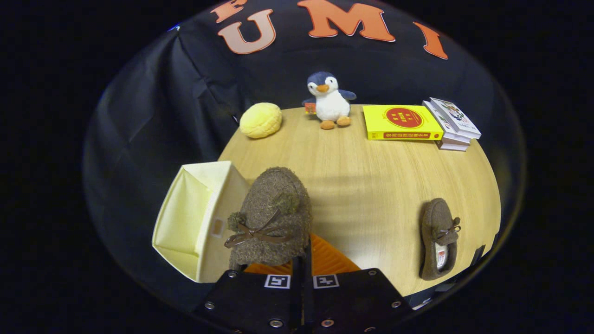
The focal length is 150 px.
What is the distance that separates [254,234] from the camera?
0.10 metres

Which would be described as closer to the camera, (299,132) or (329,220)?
(329,220)

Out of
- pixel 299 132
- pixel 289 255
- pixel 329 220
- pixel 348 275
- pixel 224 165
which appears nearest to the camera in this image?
pixel 348 275

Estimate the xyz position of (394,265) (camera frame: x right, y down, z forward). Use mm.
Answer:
(195, 222, 216)

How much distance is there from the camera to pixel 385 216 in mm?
294

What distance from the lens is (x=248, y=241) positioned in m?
0.10

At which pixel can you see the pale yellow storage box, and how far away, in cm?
[195,218], 36.2 cm

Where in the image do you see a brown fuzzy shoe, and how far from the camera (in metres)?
[271, 218], 0.114 metres

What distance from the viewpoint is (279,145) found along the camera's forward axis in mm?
520

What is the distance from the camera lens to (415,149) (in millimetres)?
380

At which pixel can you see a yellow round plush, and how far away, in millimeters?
(261,119), 496 millimeters

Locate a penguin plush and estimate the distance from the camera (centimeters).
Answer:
(328, 100), 45.0 centimeters

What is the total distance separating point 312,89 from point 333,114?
12.1 cm

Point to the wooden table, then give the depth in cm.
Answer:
[371,185], 35.0 cm

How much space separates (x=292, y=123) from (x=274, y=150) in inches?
6.83

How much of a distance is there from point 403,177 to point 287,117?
537 millimetres

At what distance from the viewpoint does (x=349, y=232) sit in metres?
0.29

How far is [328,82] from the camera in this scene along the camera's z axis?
1.289 ft

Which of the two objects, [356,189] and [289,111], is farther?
[289,111]

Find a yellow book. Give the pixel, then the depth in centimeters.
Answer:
(400, 122), 39.4 centimeters

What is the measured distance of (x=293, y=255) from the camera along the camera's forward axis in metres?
0.10

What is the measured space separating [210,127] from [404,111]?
1089 millimetres

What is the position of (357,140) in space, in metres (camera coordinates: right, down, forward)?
(0.176, -0.118, 0.454)
